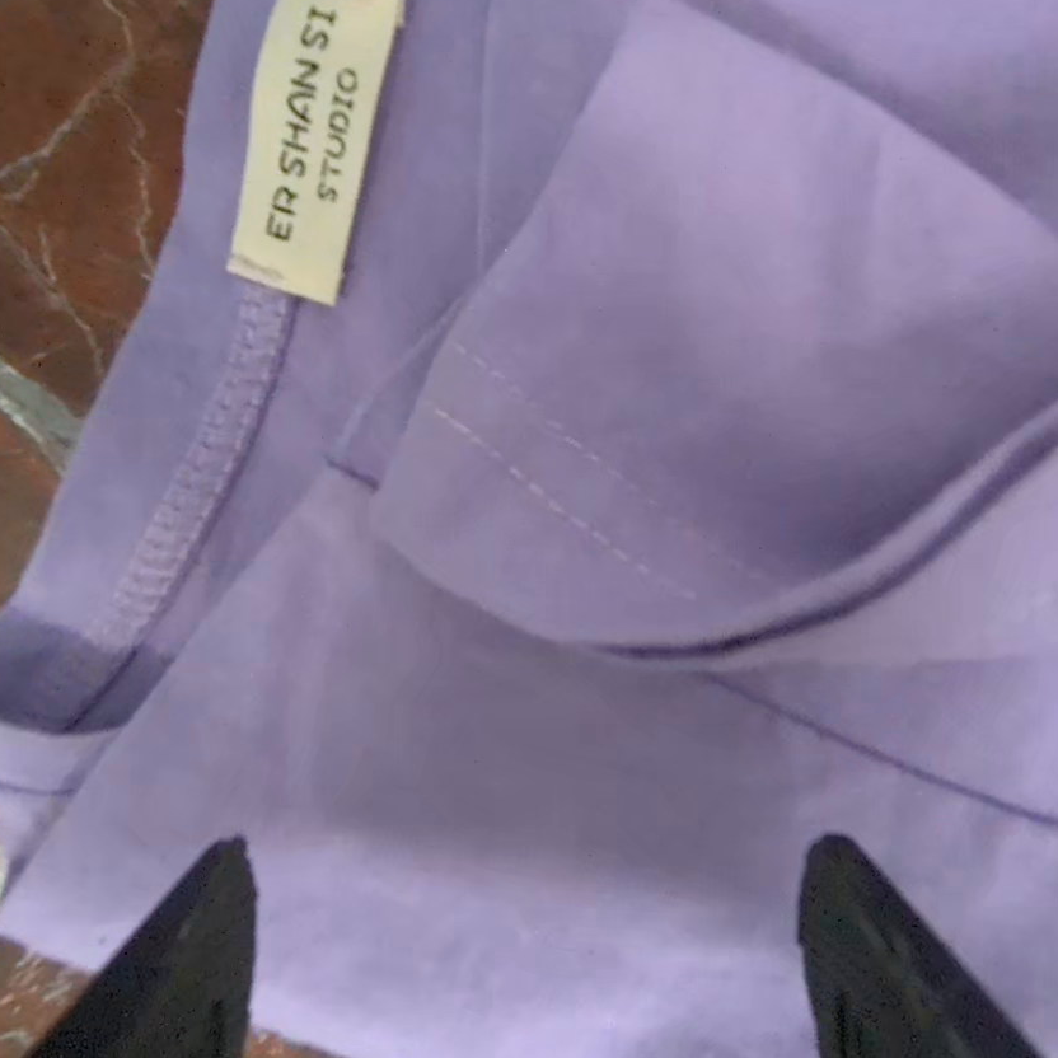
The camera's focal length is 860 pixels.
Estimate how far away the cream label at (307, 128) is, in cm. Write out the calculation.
True span ~ 1.6 cm
Edges: (250, 116), (368, 142)
Apparent span = sqrt((368 - 250)**2 + (142 - 116)**2) = 121 px
Depth = focal length * true span / apparent span = 860 * 1.6 / 121 = 11.4 cm
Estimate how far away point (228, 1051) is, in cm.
8.6
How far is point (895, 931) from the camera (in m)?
0.077
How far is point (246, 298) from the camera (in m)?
0.117
